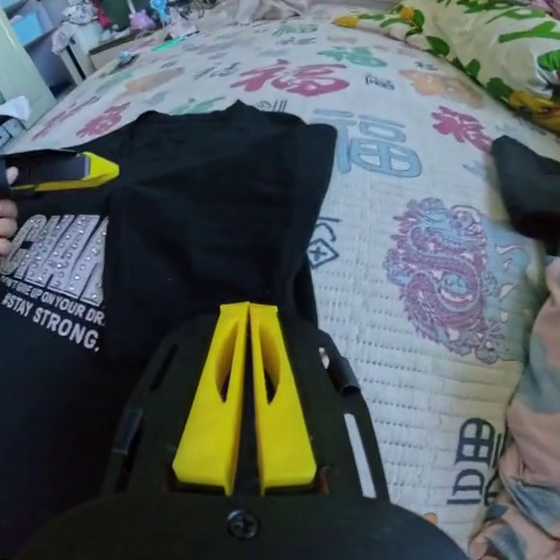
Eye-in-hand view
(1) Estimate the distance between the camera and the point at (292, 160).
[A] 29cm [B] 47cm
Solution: [A] 29cm
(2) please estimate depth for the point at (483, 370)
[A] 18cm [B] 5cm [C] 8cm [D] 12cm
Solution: [A] 18cm
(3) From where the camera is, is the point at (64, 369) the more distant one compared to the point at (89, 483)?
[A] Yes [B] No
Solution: [A] Yes
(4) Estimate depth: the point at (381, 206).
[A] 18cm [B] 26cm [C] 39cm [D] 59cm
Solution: [B] 26cm
